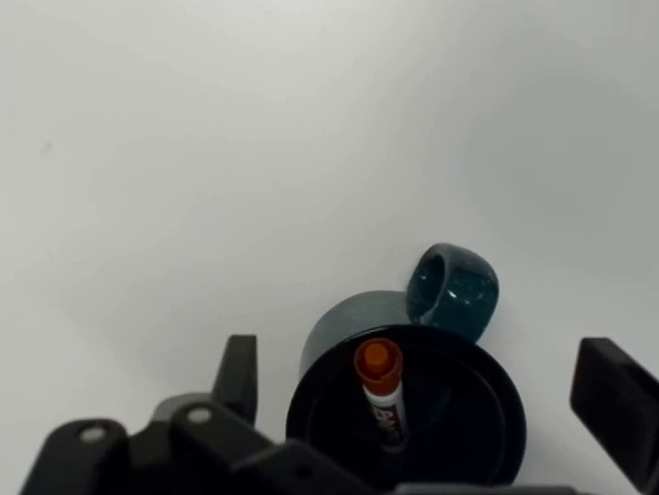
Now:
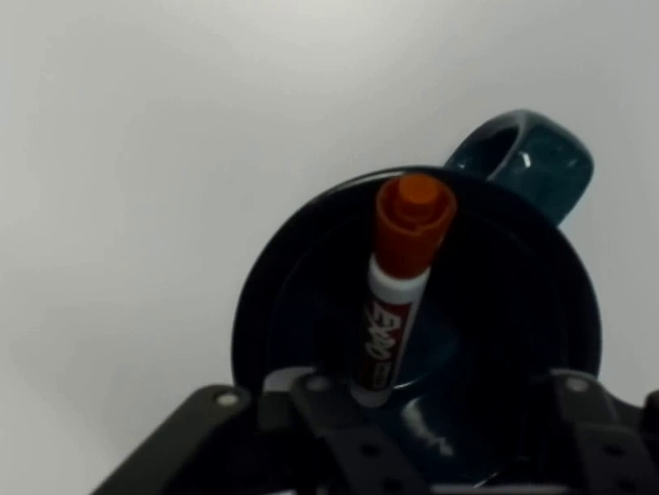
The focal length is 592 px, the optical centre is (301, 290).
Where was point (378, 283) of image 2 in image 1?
[371, 398]
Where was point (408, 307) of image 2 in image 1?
[394, 406]
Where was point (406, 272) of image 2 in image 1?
[385, 392]
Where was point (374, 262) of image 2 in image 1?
[365, 388]
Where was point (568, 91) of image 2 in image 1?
[495, 198]
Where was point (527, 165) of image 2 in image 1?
[453, 299]
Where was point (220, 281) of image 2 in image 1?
[273, 381]
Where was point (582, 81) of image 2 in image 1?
[503, 189]
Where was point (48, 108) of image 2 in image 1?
[133, 291]
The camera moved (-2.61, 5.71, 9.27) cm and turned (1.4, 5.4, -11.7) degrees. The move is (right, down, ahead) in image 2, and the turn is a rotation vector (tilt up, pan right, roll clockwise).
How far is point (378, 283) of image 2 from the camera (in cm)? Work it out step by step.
Match in image 1: (371, 398)
Lens distortion: small
Without the rotation = (371, 398) rotated by (-1.4, -5.4, 11.7) degrees = (291, 419)
Disparity in y = 419 - 283 = 136 px
Pixels from centre = 419 - 290 = 129 px
Depth = (focal length * move down - pixels from centre * move ahead) / disparity = (592 * 5.71 - 129 * 9.27) / 136 = (3380.32 - 1195.83) / 136 = 2184.49 / 136 = 16.1 cm
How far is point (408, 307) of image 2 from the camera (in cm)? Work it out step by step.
Match in image 1: (394, 406)
Lens distortion: small
Without the rotation = (394, 406) rotated by (-1.4, -5.4, 11.7) degrees = (311, 431)
Disparity in y = 431 - 307 = 124 px
Pixels from centre = 431 - 290 = 141 px
Depth = (focal length * move down - pixels from centre * move ahead) / disparity = (592 * 5.71 - 141 * 9.27) / 124 = (3380.32 - 1307.07) / 124 = 2073.25 / 124 = 16.7 cm
